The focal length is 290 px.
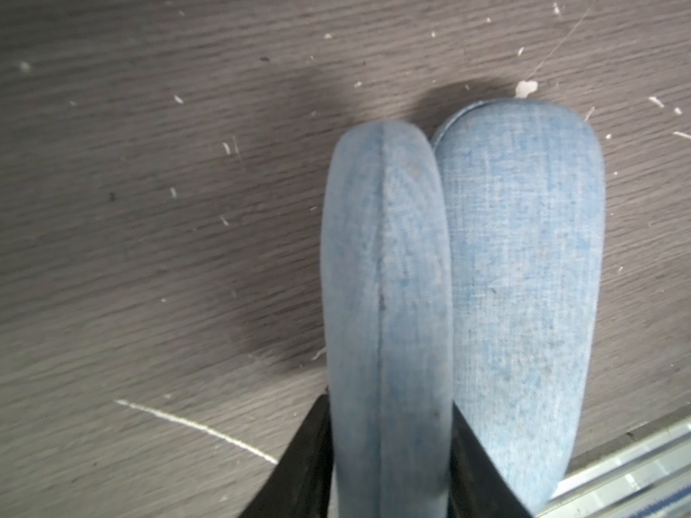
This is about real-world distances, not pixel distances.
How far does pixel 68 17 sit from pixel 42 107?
2.3 centimetres

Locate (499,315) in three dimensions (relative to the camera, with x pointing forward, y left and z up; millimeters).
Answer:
(90, -50, -17)

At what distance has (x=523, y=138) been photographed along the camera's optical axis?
0.081 metres

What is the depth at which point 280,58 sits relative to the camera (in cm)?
8.7

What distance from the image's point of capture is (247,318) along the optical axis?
109 millimetres

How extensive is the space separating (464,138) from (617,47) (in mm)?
81

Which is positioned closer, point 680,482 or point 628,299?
point 628,299

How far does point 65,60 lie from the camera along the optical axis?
0.083 metres

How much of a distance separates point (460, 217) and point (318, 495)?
0.080m

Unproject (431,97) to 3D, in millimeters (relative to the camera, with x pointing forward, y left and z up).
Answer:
(95, -30, 52)

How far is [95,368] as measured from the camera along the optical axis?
107mm

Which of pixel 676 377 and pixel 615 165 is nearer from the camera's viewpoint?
pixel 615 165

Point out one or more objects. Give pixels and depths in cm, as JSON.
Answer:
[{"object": "aluminium rail", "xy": [675, 452], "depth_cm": 16.8}]

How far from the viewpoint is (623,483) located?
0.169m

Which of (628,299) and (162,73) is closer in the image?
(162,73)

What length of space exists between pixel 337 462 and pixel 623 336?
0.530ft

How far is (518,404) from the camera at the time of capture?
9.6 cm

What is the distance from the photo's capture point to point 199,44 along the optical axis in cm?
8.5
